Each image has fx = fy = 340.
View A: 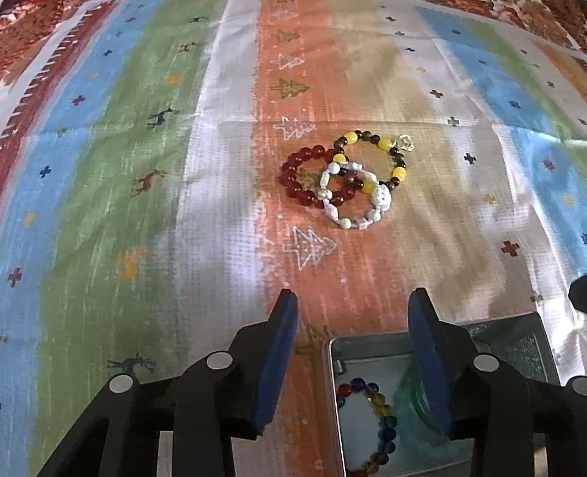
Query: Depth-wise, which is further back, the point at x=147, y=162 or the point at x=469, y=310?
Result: The point at x=147, y=162.
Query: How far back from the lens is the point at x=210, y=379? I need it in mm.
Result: Approximately 76 millimeters.
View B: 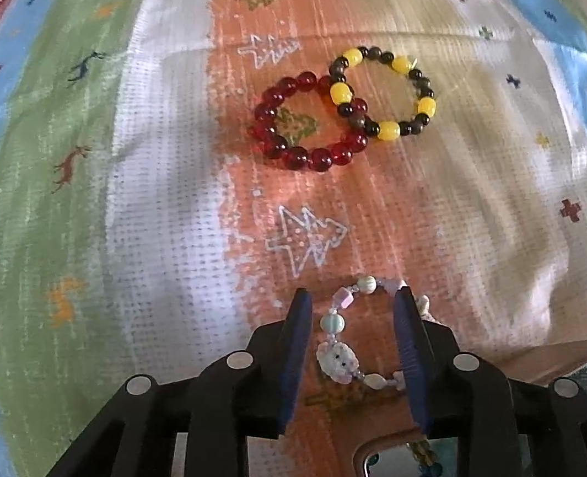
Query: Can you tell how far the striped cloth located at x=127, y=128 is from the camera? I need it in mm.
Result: Approximately 186 millimeters.
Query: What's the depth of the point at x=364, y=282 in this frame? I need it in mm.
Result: Approximately 169 millimeters.
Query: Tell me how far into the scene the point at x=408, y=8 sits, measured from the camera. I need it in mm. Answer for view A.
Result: Approximately 538 millimeters.
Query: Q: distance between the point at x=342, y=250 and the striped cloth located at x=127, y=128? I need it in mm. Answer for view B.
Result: Approximately 150 millimeters.
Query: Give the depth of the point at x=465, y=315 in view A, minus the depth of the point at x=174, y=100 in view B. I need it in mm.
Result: 47 millimeters.
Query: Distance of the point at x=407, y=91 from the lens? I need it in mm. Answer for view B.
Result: Approximately 207 millimeters.
